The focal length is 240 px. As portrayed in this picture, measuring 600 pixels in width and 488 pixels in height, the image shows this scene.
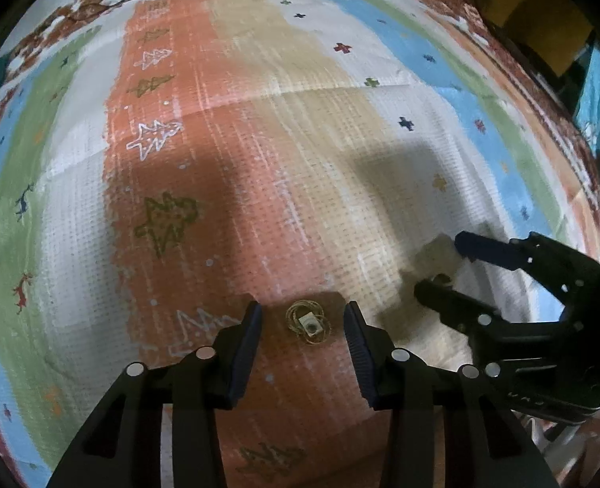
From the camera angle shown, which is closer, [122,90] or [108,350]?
[108,350]

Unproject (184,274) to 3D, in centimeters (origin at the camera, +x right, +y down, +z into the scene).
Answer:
(-6.0, 1.6, 11.7)

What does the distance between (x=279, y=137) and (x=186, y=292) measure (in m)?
0.11

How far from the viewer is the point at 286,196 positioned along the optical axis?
0.452ft

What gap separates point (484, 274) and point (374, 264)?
0.333ft

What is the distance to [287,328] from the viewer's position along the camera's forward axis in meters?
0.12

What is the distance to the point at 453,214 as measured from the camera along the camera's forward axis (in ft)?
0.52

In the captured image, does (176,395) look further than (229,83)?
No

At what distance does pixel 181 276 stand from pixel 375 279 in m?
0.11

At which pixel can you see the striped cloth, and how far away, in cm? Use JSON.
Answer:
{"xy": [258, 146], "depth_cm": 14.4}

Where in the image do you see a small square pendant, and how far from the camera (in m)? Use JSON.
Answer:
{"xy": [308, 325], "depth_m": 0.120}

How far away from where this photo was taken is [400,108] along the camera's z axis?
17.8 cm

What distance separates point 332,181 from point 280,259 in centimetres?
5.7

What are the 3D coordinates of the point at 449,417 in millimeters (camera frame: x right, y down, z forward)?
(44, 51, 48)

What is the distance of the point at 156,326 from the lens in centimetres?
10.6

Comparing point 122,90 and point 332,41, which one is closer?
point 122,90

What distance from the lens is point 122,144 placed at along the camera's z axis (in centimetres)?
12.8

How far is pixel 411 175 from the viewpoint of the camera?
159 millimetres

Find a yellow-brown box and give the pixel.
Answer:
[537,23]

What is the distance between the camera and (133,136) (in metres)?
0.13
